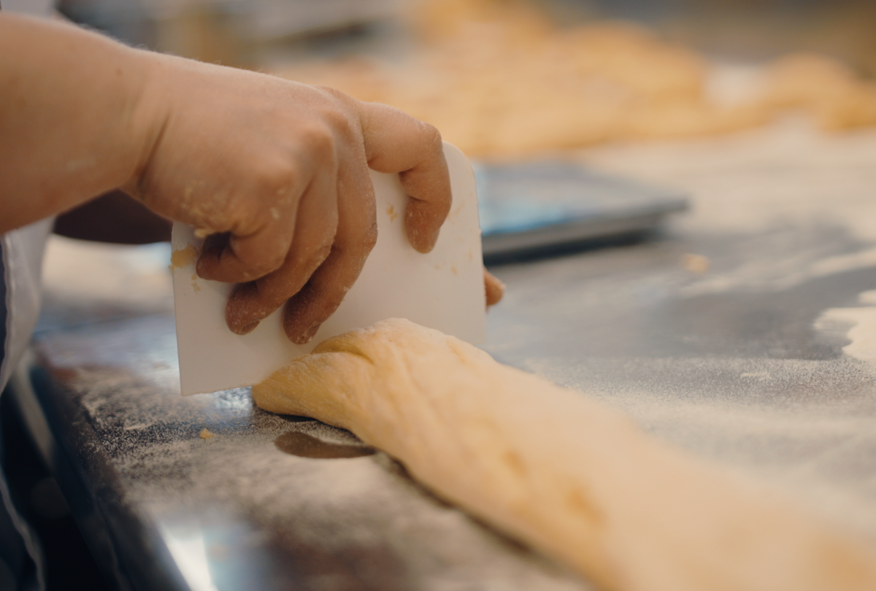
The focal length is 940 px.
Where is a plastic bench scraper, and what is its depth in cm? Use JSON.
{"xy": [363, 306], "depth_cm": 36.8}
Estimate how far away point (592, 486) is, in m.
0.262
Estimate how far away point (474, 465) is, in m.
0.281
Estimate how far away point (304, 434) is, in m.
0.335
